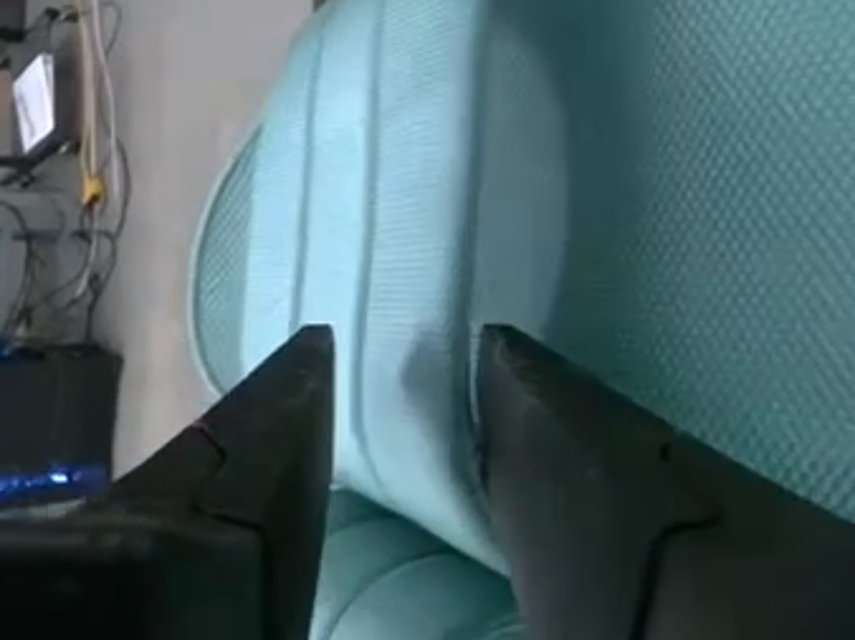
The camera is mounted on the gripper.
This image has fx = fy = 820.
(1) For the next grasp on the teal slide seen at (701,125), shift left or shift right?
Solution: Right
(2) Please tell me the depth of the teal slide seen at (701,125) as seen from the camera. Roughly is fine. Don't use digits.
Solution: Eleven centimetres
